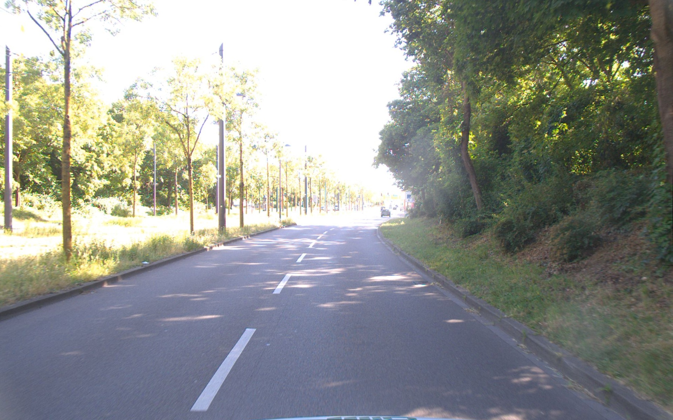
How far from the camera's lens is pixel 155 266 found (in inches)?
534

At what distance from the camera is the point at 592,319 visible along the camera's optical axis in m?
6.48

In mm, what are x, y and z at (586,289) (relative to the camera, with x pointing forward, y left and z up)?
(8101, -3504, -1130)

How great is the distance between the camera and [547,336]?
6.42 meters

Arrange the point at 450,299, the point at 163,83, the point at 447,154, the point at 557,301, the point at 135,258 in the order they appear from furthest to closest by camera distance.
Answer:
1. the point at 163,83
2. the point at 447,154
3. the point at 135,258
4. the point at 450,299
5. the point at 557,301

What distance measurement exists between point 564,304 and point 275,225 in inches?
1234

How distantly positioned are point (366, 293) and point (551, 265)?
3.50m

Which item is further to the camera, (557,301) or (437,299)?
(437,299)

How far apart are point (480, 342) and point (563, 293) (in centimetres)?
225

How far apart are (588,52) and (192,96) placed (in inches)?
663

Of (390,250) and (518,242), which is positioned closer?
(518,242)

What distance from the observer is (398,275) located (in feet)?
43.7

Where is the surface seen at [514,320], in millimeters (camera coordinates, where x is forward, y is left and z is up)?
(7325, -2230, -1408)

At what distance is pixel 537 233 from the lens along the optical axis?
13.6m

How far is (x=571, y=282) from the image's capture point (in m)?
8.77

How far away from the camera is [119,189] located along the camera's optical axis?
216ft

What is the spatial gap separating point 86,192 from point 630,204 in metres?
54.6

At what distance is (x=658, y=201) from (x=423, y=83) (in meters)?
11.9

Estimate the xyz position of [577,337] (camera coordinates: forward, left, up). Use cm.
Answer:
(596, -248, -132)

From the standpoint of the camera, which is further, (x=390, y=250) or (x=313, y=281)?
(x=390, y=250)

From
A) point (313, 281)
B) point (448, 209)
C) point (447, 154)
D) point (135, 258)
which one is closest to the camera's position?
point (313, 281)

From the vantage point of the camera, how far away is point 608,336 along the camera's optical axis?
5.82 metres

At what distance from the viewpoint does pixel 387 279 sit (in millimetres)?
12680
